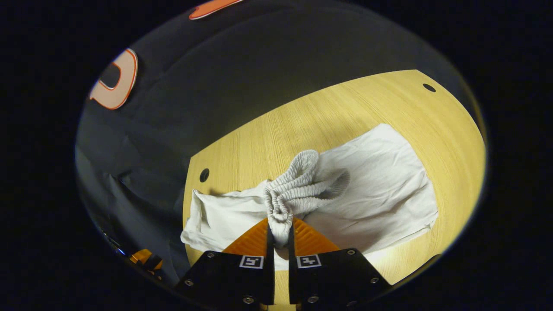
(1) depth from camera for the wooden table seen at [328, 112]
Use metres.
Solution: The wooden table seen at [328, 112] sits about 0.329 metres away.
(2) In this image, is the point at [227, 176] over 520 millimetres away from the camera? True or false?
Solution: false
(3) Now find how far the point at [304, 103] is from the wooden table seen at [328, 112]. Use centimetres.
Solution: ~9.5 centimetres
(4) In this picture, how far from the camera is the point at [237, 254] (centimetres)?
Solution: That's 7.0 centimetres.
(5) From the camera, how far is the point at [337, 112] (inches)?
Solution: 12.5 inches.
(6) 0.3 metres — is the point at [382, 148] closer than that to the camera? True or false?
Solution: true
